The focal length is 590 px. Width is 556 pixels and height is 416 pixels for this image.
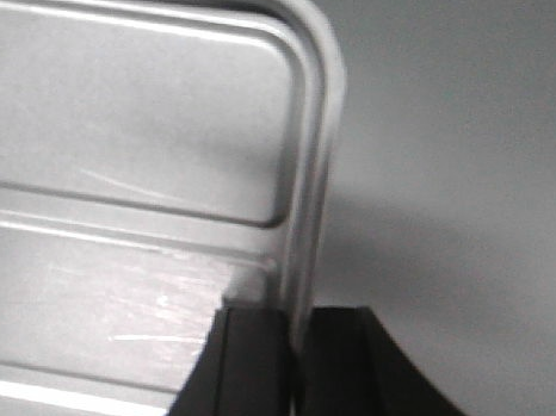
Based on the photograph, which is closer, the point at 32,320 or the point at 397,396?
the point at 397,396

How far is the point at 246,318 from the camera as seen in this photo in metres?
0.106

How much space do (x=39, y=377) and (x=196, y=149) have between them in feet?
0.212

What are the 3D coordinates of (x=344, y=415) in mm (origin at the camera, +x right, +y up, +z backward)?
(9, -28, -82)

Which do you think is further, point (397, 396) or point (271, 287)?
point (271, 287)

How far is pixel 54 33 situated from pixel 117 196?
3.6 centimetres

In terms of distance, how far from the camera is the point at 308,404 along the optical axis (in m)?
0.084

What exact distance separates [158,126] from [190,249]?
27 mm

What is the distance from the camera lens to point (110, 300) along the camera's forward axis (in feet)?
0.434

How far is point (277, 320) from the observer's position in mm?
106

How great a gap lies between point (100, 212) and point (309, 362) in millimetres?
59

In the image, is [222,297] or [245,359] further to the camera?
[222,297]

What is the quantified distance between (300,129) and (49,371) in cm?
8.0

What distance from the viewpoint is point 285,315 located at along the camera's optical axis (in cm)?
11.0

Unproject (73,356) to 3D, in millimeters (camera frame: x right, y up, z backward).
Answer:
(-46, -34, -136)

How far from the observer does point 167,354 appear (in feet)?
0.435

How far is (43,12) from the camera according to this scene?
121 mm

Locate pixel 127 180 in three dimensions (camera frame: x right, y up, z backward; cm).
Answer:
(-3.2, 0.6, -12.6)

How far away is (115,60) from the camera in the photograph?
122mm

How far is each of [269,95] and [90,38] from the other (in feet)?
0.128

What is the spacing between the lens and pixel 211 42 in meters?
0.118
